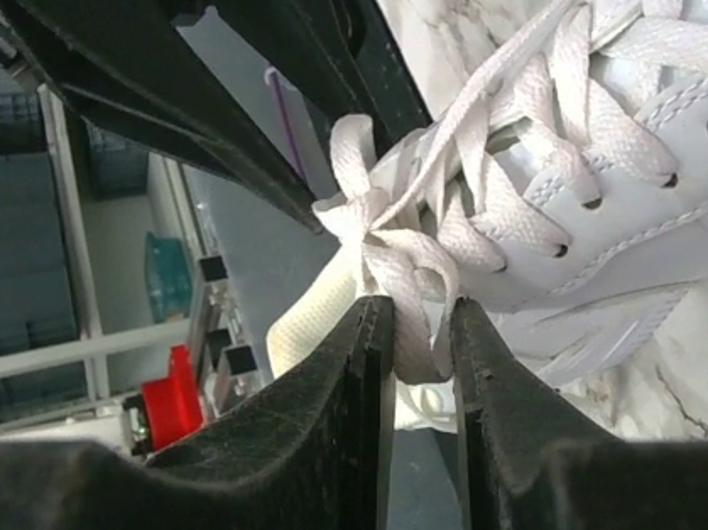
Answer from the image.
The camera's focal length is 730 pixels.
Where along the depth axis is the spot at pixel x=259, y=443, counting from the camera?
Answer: 8.0 centimeters
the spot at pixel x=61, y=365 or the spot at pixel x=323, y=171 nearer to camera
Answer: the spot at pixel x=323, y=171
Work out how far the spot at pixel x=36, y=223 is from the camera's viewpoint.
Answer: 218.2 centimeters
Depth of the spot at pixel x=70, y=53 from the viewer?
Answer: 18.8 centimeters
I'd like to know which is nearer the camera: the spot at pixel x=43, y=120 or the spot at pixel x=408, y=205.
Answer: the spot at pixel x=408, y=205
